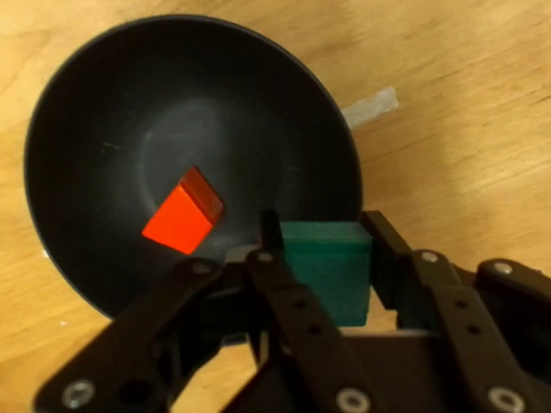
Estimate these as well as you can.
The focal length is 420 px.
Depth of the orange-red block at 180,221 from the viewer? 24.9cm
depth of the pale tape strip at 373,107 25.1cm
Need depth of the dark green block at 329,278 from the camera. 15.2cm
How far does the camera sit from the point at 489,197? 26.6cm
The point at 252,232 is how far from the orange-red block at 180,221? 4.9cm
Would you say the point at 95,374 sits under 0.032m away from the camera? No
